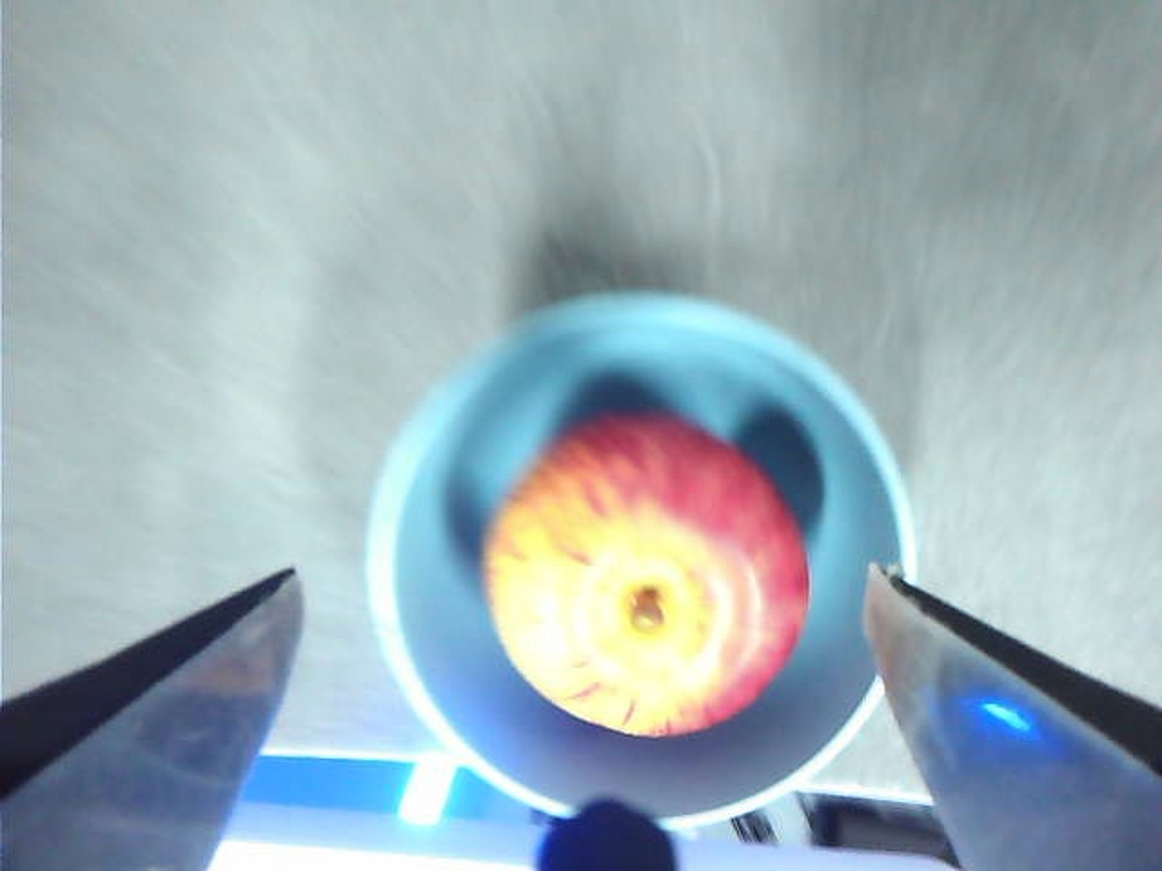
est. distance the blue bowl at (420, 599) to the apple at (650, 574): 60 mm
width (the apple at (650, 574)): 73 mm
